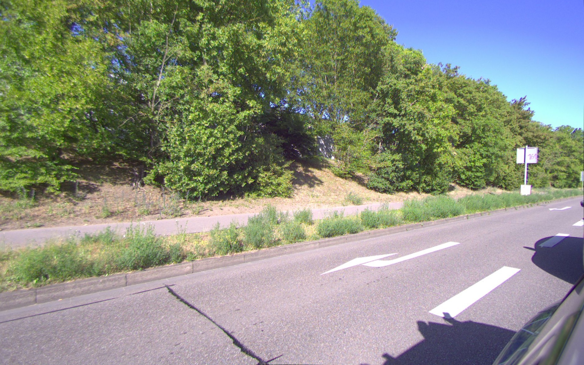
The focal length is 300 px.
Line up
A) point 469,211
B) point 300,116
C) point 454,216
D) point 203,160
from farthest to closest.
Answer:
1. point 300,116
2. point 469,211
3. point 454,216
4. point 203,160

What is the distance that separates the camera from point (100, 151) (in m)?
9.87

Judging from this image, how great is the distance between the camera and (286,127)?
1728 cm

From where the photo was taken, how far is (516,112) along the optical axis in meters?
33.9

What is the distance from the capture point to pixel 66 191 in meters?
8.86

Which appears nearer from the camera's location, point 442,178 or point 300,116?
point 300,116

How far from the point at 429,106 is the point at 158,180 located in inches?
609

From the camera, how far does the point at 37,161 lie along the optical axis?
9.68 metres

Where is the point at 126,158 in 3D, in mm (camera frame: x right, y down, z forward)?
(-5144, -646, 9646)

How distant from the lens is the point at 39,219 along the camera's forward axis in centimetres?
723

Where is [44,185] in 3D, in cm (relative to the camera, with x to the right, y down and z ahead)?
(-708, 20, 877)

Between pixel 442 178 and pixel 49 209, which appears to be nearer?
pixel 49 209

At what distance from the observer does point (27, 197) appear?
315 inches

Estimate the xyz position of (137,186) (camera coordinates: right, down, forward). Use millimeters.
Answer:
(-5105, 250, 10229)

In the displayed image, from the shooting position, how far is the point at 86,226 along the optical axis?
7.24 meters

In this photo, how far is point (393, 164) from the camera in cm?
1795

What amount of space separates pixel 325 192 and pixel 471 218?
6448 mm

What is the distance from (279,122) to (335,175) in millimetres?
4597

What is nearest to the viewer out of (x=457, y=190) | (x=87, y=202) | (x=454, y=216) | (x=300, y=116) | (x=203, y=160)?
(x=87, y=202)

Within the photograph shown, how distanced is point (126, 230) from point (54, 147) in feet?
15.9

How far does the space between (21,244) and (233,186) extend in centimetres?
694

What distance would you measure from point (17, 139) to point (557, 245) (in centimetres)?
1453

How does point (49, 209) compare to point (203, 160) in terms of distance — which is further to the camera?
point (203, 160)
